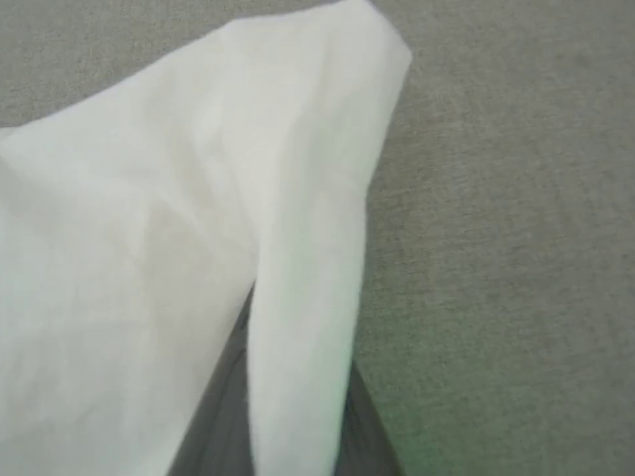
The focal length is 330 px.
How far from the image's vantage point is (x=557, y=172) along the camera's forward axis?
5.31 inches

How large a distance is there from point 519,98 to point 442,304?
0.098 meters

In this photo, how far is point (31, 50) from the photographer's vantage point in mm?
165

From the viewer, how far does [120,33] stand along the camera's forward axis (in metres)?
0.167

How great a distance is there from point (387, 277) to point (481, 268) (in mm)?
34

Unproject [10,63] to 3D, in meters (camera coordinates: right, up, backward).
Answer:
(-0.174, 0.099, -0.162)

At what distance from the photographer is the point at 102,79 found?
0.153m

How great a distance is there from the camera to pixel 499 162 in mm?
136

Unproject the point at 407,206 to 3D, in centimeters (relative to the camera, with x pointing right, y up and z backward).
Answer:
(3.5, 1.2, -13.2)

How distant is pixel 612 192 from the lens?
0.132 metres

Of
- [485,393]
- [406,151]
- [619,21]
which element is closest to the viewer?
[485,393]

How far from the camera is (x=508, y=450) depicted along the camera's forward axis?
0.107 m

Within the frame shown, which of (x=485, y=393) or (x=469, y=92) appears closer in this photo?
(x=485, y=393)

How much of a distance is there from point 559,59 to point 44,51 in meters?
0.266

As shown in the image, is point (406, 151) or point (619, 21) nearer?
point (406, 151)

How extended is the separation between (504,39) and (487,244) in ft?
0.349

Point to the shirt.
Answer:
(97,232)

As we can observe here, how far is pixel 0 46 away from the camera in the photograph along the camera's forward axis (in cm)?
16.9
